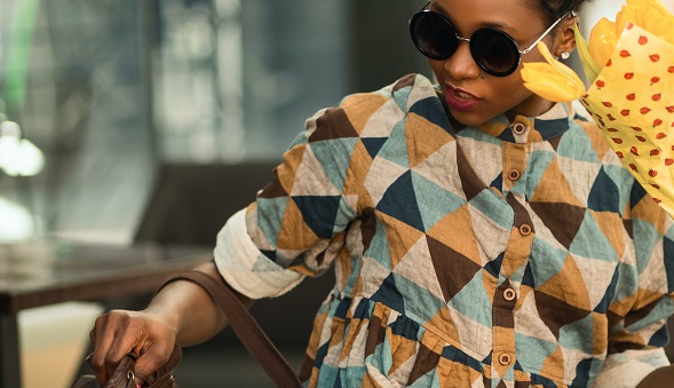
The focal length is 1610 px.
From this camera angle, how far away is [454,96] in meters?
1.98

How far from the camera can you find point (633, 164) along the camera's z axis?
73.1 inches

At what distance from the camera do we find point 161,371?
195 centimetres

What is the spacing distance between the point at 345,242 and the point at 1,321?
1.54m

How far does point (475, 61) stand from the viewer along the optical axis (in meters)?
1.93

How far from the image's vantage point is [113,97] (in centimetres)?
593

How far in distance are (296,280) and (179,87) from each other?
13.5 ft

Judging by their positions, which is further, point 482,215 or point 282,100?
point 282,100

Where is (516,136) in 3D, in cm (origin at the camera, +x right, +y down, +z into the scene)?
(23, -7, 204)

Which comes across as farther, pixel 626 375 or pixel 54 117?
pixel 54 117

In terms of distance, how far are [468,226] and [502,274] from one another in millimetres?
74

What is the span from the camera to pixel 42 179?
565 cm

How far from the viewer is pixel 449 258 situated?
78.5 inches

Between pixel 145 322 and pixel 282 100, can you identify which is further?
pixel 282 100

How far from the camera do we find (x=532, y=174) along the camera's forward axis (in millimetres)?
2036

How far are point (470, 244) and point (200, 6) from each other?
4.41 metres

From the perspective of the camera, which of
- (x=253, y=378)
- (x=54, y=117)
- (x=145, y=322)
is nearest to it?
(x=145, y=322)

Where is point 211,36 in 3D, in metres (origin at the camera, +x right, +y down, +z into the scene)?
(-0.49, -0.62, 6.33)

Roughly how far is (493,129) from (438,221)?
14 cm

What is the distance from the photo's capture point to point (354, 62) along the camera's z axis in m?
6.92

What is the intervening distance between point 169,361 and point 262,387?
83.4 inches

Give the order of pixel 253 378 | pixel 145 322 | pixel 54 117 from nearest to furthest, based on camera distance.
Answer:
pixel 145 322
pixel 253 378
pixel 54 117

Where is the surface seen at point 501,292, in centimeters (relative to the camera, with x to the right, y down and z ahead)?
(21, 12, 200)
